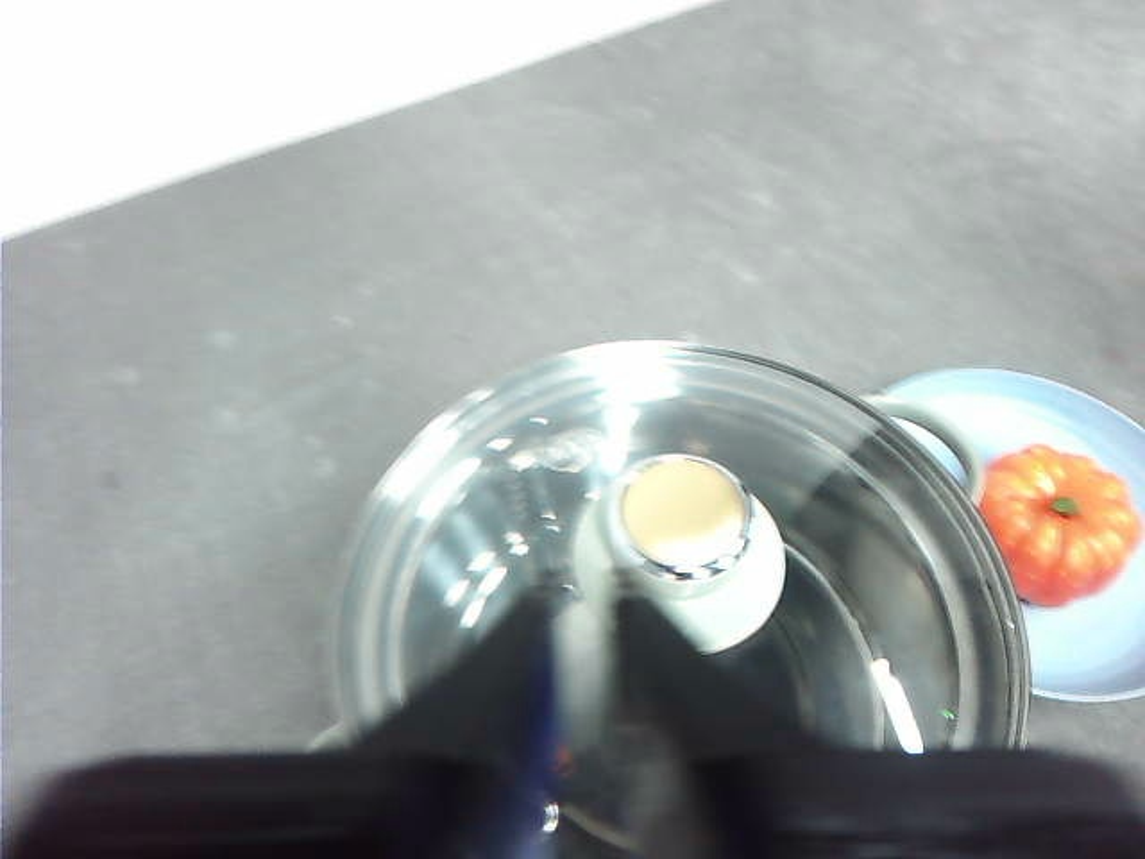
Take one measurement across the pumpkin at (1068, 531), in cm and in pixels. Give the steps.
True span ≈ 7.7 cm
Opposite edges: (1031, 445), (1095, 591)
Apparent span = sqrt((1095 - 1031)^2 + (591 - 445)^2) = 159 px
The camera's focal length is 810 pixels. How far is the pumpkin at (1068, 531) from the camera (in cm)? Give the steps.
Depth = focal length * true span / apparent span = 810 * 7.7 / 159 = 39.2 cm
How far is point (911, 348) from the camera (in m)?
0.544
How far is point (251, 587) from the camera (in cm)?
45.2
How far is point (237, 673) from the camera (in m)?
0.422
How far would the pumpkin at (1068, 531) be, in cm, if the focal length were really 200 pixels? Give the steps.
Depth = focal length * true span / apparent span = 200 * 7.7 / 159 = 9.7 cm
